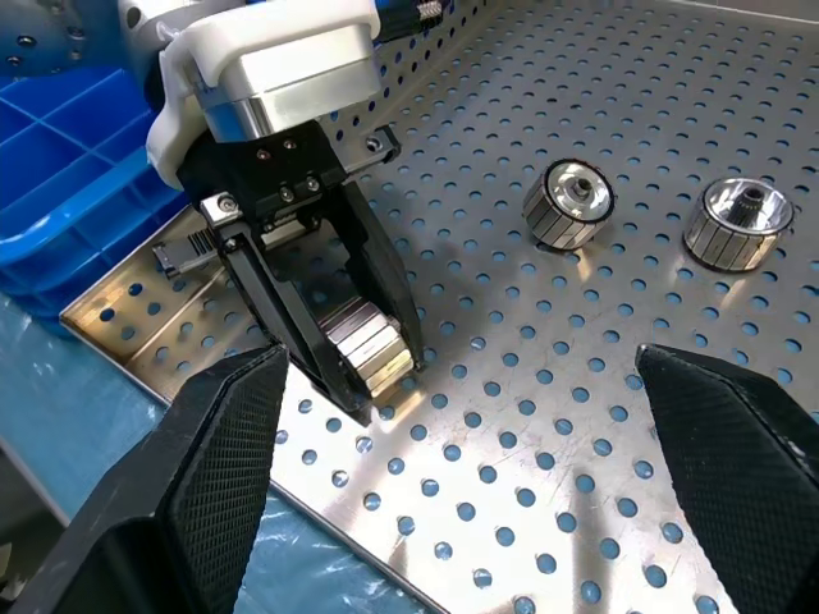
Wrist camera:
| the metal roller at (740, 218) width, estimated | 35 millimeters |
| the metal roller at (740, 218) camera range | 206 millimeters |
